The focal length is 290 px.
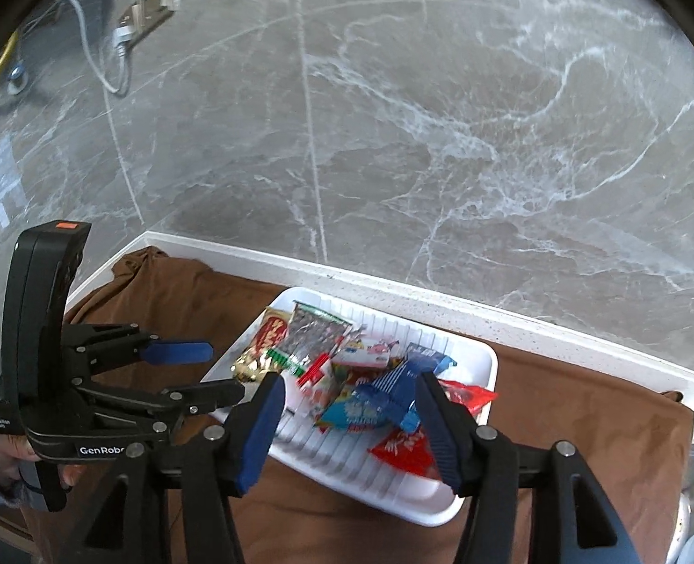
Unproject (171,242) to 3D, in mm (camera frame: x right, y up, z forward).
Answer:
(-345, 83, 474)

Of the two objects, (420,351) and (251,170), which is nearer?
(420,351)

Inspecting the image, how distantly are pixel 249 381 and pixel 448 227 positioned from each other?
0.826 ft

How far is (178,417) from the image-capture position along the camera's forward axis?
0.114 meters

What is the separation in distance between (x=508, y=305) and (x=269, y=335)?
0.267m

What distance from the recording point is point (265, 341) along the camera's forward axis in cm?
28.3

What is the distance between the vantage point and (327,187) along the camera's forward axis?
0.959 ft

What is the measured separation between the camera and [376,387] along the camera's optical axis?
22.7 centimetres

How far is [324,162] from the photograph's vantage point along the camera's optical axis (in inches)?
10.82

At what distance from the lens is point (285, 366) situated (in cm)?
25.7

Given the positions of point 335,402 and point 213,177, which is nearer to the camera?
point 335,402

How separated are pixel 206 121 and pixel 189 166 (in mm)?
89

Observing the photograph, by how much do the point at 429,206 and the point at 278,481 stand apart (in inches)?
11.90

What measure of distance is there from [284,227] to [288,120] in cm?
14.0

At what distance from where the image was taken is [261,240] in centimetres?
38.7

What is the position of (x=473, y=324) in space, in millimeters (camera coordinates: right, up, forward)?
(146, -48, 299)

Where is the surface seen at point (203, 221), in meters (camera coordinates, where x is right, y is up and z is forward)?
(-0.237, 0.103, 0.417)

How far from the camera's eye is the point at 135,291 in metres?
0.424

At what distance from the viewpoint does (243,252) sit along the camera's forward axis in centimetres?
41.1

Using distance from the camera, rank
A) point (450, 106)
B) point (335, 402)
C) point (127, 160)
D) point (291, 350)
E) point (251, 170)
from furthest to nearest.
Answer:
point (127, 160)
point (251, 170)
point (291, 350)
point (335, 402)
point (450, 106)

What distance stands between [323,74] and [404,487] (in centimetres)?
38.9

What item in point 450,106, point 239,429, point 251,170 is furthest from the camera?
point 251,170

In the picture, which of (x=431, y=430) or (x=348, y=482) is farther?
(x=348, y=482)
